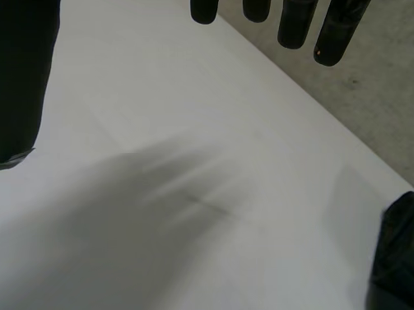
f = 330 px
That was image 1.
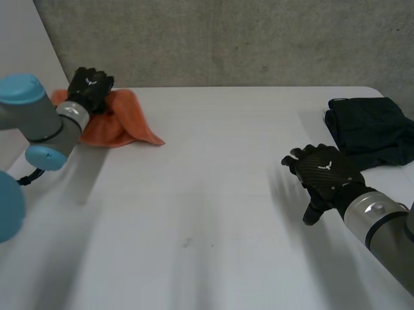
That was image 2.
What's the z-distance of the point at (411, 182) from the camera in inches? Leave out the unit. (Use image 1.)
25.5
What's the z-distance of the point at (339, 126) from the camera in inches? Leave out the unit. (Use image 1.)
26.0
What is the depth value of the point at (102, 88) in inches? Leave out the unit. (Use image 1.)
11.7
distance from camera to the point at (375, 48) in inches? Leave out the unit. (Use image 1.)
24.3
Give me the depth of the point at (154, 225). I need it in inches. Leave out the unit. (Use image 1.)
8.9
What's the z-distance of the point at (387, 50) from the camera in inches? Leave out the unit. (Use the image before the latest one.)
23.9
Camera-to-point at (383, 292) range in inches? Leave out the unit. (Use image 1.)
12.2
